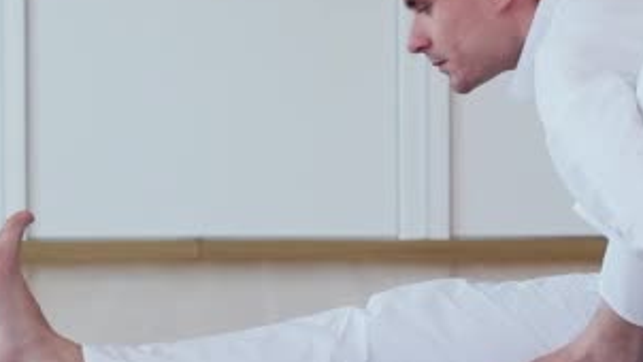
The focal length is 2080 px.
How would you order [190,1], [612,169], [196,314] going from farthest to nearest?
[190,1] > [196,314] > [612,169]

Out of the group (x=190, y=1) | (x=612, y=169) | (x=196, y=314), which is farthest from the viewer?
(x=190, y=1)

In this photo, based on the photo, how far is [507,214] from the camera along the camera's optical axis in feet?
17.9

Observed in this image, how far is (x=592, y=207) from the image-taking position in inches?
90.6

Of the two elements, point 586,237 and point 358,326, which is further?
point 586,237

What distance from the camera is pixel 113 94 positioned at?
5399 millimetres

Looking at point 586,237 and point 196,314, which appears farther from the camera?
point 586,237

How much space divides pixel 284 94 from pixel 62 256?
2.32 feet

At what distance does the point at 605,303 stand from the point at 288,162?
305 cm

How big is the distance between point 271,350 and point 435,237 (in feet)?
9.56

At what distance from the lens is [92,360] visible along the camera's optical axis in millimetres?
2562

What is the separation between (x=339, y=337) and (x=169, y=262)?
9.30 ft

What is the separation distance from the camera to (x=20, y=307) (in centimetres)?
252

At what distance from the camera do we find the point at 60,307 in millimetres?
4245

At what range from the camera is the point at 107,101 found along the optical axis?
17.7 feet

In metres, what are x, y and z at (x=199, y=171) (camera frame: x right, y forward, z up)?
(-0.32, 5.42, 0.02)

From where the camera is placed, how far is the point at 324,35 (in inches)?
213

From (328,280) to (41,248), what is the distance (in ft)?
3.07

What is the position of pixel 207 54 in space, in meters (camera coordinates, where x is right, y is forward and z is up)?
(-0.29, 5.40, 0.33)

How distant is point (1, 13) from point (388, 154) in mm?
1057

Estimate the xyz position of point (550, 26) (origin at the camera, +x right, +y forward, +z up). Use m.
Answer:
(0.27, 2.47, 0.18)

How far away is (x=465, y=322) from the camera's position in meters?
2.57
